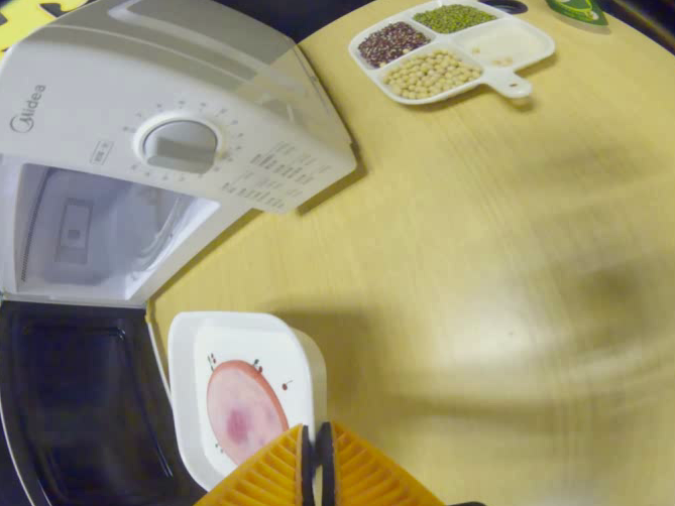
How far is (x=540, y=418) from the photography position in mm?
134

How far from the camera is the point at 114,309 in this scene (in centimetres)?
37.8

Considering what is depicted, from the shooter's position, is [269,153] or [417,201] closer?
[269,153]

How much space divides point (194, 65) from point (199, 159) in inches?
2.42

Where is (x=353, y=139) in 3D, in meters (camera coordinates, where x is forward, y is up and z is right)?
(0.246, 0.104, 0.015)

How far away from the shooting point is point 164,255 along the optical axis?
32.4 cm

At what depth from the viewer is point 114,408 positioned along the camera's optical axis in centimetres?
32.3

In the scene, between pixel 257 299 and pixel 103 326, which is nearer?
pixel 257 299

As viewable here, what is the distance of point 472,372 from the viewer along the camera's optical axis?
167 mm

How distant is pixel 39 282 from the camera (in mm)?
292

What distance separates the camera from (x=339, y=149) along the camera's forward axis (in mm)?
209

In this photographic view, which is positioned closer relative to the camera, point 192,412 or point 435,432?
point 435,432

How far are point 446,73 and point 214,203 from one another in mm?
228

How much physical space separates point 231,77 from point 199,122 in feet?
0.144

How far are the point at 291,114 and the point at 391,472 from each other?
0.211m

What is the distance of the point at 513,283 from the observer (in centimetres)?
16.2

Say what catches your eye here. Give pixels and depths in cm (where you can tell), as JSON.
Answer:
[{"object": "white square plate", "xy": [222, 346]}, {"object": "table", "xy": [565, 284], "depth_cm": 14.4}, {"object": "dark door window", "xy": [80, 414]}]

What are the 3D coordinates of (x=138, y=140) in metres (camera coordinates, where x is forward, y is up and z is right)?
(0.130, 0.068, -0.095)
